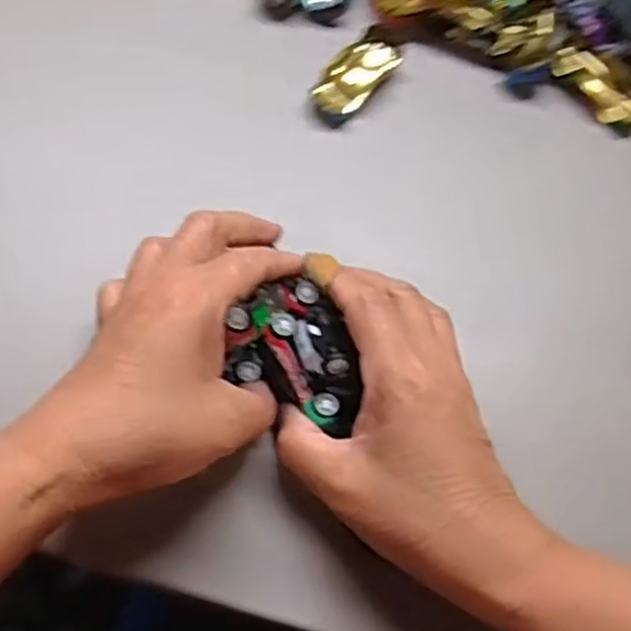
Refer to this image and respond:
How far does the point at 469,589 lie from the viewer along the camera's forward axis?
0.277m

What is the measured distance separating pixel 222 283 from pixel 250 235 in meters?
0.057

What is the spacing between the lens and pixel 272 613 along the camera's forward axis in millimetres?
321

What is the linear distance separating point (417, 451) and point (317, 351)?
0.200 feet

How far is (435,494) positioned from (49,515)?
0.451 feet

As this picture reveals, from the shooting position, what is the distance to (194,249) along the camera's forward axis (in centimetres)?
32.3

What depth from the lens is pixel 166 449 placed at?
0.911 feet

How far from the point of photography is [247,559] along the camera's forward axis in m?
0.330

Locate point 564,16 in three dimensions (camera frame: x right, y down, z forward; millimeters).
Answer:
(151, -182, 483)

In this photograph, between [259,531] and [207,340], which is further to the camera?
[259,531]

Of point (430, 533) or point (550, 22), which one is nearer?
point (430, 533)

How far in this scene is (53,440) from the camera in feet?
0.860

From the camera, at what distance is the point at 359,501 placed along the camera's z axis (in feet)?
0.965

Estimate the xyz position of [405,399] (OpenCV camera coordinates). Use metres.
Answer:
(0.034, 0.032, 0.294)

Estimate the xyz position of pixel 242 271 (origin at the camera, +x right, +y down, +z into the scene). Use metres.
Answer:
(-0.031, -0.018, 0.315)

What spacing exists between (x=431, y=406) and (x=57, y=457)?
0.453 ft

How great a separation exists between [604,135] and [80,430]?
1.147 ft

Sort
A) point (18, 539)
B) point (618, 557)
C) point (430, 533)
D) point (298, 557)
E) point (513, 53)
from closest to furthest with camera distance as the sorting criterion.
point (18, 539), point (430, 533), point (298, 557), point (513, 53), point (618, 557)

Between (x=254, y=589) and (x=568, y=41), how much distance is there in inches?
14.47

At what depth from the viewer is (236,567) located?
1.075 ft

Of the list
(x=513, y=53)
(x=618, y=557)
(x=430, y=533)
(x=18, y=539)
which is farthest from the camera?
(x=618, y=557)

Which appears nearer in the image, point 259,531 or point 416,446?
point 416,446

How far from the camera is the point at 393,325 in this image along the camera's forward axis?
315 millimetres
